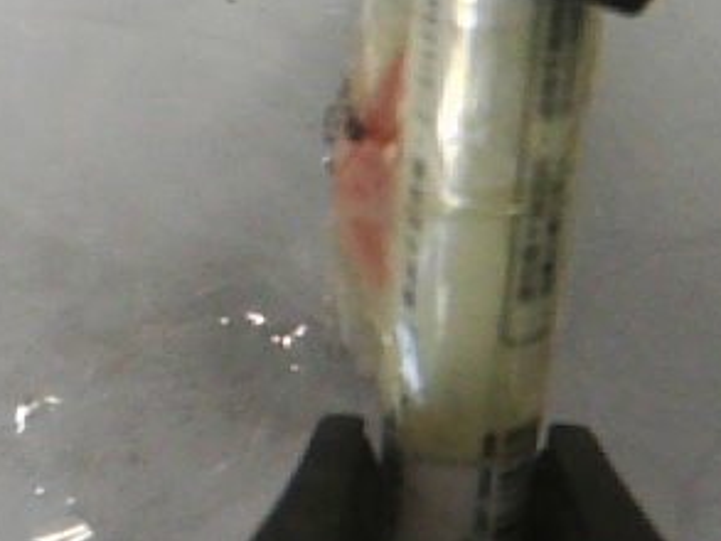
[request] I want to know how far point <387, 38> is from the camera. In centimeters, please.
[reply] The depth of point <387, 38> is 10.4 cm.
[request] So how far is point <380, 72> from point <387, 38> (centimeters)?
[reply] The actual distance between point <380, 72> and point <387, 38> is close to 0.3 cm.
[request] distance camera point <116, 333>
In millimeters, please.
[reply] Relative to the camera, point <116, 333> sits at a depth of 162 mm.
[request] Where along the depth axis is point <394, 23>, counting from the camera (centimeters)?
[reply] Point <394, 23> is at a depth of 10.3 cm.
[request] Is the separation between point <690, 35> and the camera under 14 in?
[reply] yes
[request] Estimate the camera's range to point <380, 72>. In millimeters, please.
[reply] The camera is separated from point <380, 72> by 105 mm.
